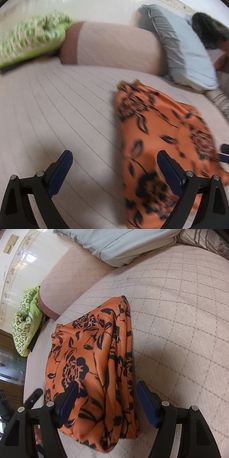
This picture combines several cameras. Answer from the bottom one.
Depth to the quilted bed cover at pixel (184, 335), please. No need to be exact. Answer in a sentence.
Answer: The estimated depth of the quilted bed cover at pixel (184, 335) from the camera is 0.12 m.
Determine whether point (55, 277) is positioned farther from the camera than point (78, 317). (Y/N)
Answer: Y.
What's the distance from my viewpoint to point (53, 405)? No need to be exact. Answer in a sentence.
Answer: Point (53, 405) is at a depth of 0.06 m.
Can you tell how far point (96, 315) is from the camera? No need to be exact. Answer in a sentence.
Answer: The distance from the camera to point (96, 315) is 0.19 m.
